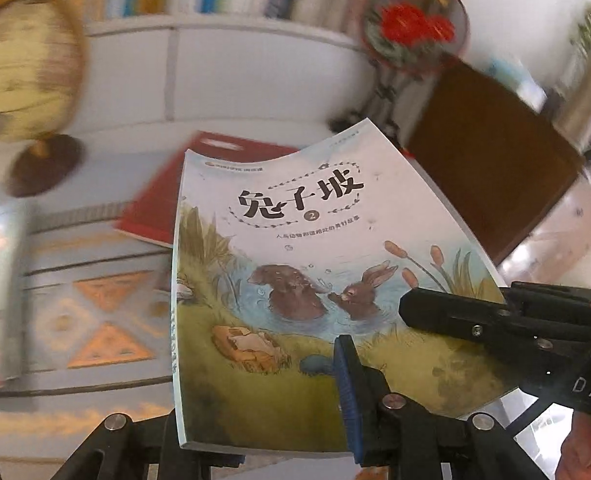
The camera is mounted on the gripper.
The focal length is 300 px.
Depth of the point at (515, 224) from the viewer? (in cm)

Close to 40.6 cm.

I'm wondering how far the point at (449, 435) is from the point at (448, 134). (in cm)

I get 61.2 cm.

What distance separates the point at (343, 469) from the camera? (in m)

The depth is 0.184 m.

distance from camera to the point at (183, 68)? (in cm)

39.6 cm or so.

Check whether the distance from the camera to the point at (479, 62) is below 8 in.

No

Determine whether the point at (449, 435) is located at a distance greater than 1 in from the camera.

Yes

